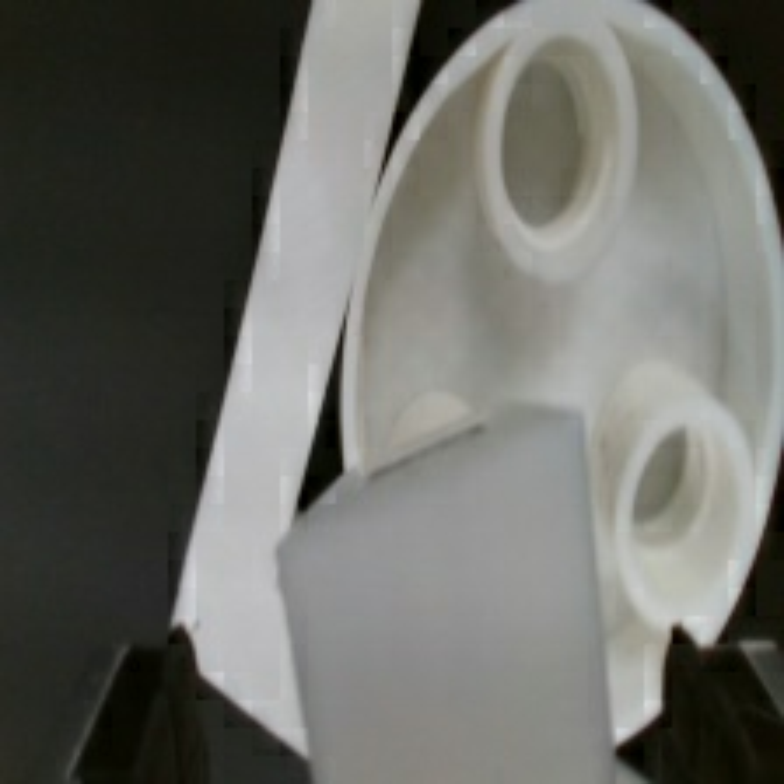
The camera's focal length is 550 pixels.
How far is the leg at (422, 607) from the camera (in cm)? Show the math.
Real size ≈ 3.6 cm
Edge pixels: (288, 619), (595, 592)
Size in the image = √((595 - 288)² + (619 - 592)²) = 308 px
Depth = focal length · real size / size in the image = 550 · 3.6 / 308 = 6.4 cm
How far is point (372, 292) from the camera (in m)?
0.141
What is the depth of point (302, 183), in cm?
12.2
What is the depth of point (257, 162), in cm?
14.7
